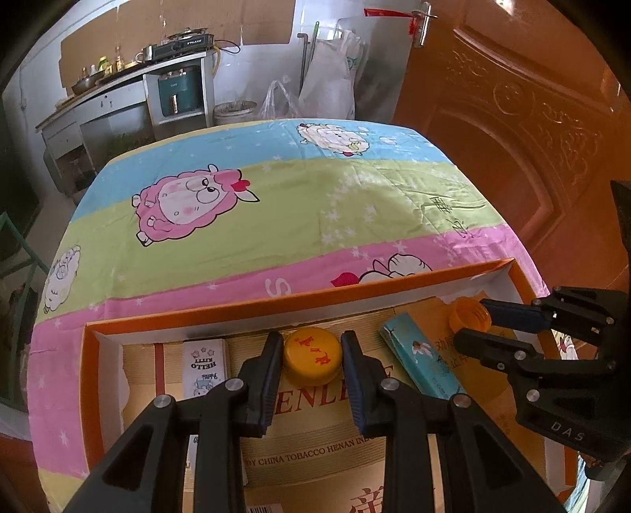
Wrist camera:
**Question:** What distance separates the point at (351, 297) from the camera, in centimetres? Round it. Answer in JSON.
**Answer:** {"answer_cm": 12}

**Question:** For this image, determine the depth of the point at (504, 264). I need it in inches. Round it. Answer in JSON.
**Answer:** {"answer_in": 6}

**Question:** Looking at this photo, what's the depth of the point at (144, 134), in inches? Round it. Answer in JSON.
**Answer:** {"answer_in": 42}

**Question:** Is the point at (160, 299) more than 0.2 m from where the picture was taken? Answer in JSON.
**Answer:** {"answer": false}

